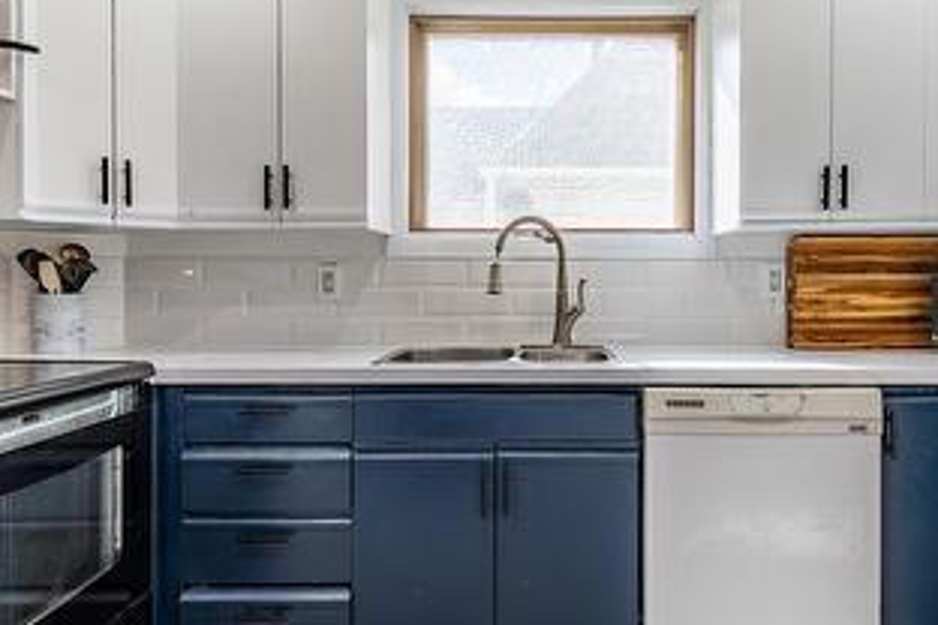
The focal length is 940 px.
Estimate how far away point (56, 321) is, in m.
2.791
